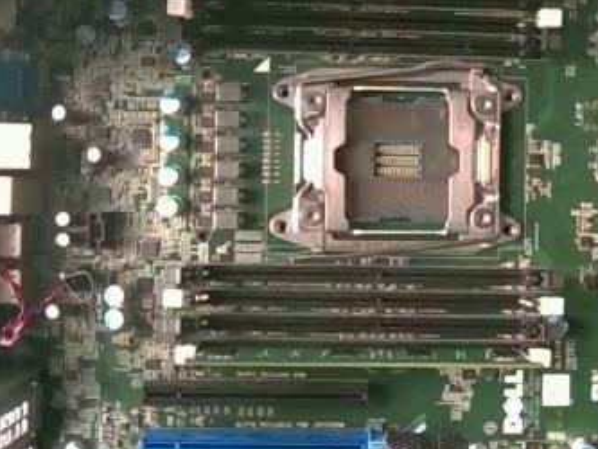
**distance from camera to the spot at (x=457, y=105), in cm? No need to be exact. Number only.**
29

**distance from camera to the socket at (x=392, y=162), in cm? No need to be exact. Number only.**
29

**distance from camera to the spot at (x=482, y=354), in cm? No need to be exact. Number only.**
29

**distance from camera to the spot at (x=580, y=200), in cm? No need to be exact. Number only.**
29

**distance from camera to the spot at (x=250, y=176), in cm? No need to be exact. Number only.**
30

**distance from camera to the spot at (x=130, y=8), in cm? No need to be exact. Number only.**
30

